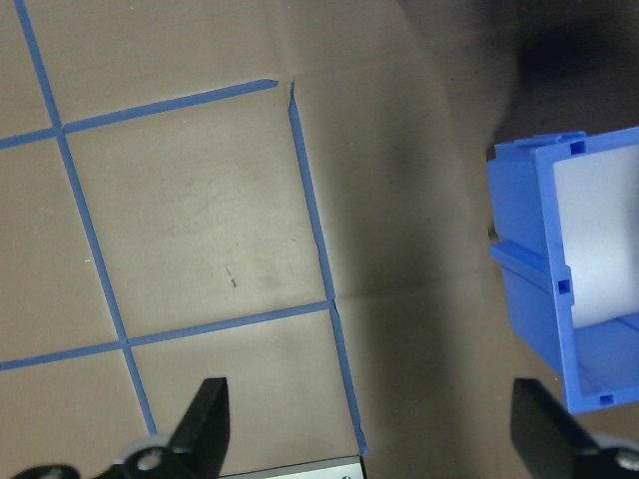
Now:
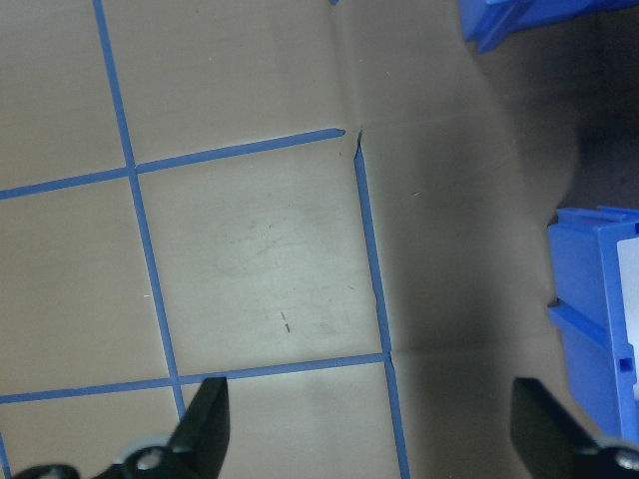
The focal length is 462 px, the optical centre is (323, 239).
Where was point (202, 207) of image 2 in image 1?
[136, 166]
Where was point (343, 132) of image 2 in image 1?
[276, 82]
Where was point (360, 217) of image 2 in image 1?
[298, 168]
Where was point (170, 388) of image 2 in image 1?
[120, 351]
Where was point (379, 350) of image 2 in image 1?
[324, 298]
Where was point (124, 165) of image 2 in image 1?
[50, 125]
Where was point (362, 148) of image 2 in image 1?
[296, 98]
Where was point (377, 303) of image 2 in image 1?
[320, 253]
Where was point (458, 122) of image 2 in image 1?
[388, 69]
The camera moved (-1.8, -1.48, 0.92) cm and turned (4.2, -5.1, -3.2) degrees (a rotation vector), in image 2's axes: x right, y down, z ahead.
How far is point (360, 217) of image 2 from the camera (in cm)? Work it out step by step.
In image 1: (298, 168)
Lens distortion: small
With the camera's turn undone = (298, 168) rotated by (-4.2, 5.1, 3.2) degrees = (342, 202)
Shift in x = 342 - 360 = -18 px
Pixels from centre = 342 - 323 = 19 px
Depth = (focal length × move right - pixels from centre × move ahead) / shift = (462 × (-1.8) - 19 × 0.92) / (-18) = (-831.6 - 17.48) / (-18) = -849.08 / (-18) = 47.2 cm
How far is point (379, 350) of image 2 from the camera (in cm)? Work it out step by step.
In image 1: (324, 298)
Lens distortion: small
With the camera's turn undone = (324, 298) rotated by (-4.2, 5.1, 3.2) degrees = (361, 334)
Shift in x = 361 - 379 = -18 px
Pixels from centre = 361 - 323 = 38 px
Depth = (focal length × move right - pixels from centre × move ahead) / shift = (462 × (-1.8) - 38 × 0.92) / (-18) = (-831.6 - 34.96) / (-18) = -866.56 / (-18) = 48.1 cm
